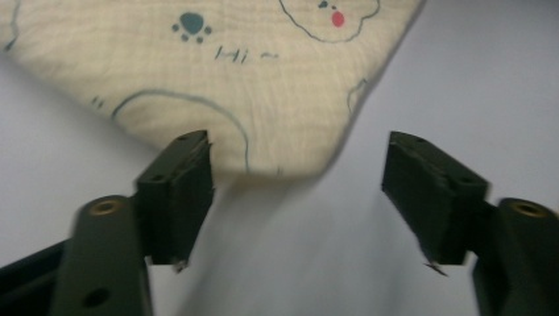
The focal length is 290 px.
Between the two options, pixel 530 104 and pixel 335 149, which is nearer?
pixel 335 149

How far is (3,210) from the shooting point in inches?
4.60

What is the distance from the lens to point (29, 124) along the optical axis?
13.4 cm

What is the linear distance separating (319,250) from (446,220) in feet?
0.197

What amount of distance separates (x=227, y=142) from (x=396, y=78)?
11.0cm

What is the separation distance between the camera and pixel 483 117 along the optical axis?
160mm

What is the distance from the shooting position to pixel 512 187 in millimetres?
142

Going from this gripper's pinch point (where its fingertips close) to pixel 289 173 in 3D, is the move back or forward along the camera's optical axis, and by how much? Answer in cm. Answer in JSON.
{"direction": "forward", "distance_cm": 2.2}

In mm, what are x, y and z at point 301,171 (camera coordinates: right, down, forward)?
(10, 6, 134)

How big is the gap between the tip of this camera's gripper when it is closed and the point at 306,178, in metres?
0.026

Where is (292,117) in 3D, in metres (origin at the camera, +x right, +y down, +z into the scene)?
(0.006, -0.020, 0.142)

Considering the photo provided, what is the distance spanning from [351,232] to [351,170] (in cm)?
3.0

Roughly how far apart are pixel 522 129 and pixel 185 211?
7.24 inches

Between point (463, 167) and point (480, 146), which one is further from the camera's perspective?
point (480, 146)

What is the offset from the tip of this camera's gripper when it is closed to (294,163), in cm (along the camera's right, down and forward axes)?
(-0.3, 0.1, 2.3)

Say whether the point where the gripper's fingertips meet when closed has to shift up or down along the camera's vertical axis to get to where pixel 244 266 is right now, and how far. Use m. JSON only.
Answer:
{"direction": "down", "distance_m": 0.042}

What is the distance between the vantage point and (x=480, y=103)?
0.542 ft

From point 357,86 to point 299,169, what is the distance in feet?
0.199

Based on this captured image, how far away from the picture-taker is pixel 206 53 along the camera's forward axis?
0.486 feet

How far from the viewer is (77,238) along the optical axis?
0.061 m

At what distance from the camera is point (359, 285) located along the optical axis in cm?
11.7

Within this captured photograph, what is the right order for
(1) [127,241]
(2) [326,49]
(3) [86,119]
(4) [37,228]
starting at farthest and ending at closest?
(2) [326,49]
(3) [86,119]
(4) [37,228]
(1) [127,241]

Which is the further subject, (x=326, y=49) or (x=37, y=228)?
(x=326, y=49)

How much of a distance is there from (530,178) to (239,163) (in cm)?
14.8

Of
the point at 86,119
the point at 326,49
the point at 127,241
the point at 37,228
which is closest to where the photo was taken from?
the point at 127,241

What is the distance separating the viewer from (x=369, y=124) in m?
0.152

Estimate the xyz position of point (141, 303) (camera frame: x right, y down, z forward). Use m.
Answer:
(-0.023, 0.024, 0.047)
